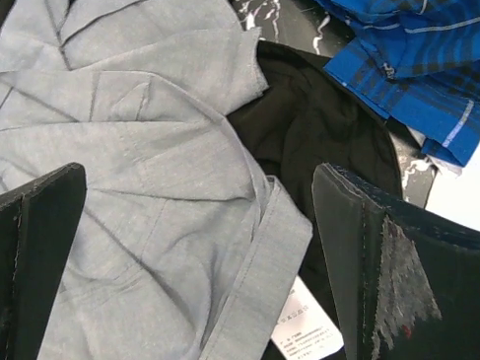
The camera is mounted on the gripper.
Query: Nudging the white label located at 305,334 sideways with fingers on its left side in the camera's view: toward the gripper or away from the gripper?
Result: Away from the gripper.
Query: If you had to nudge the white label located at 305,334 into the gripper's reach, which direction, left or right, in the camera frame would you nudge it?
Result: Left.
